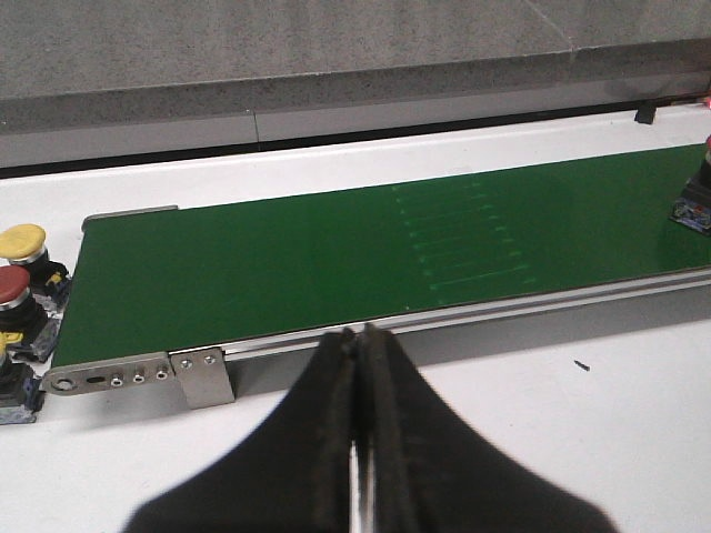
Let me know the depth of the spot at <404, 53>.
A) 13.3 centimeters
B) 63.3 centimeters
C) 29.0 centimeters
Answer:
B) 63.3 centimeters
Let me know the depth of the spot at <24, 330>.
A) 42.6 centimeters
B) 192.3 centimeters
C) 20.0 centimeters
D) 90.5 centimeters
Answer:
A) 42.6 centimeters
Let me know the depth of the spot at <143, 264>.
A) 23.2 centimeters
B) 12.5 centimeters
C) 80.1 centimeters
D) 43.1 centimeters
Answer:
D) 43.1 centimeters
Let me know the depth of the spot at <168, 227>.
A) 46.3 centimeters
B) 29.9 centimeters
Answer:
A) 46.3 centimeters
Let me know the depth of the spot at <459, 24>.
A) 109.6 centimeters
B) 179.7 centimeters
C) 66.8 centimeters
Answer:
C) 66.8 centimeters
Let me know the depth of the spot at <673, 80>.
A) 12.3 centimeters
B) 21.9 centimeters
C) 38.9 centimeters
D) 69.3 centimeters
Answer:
D) 69.3 centimeters
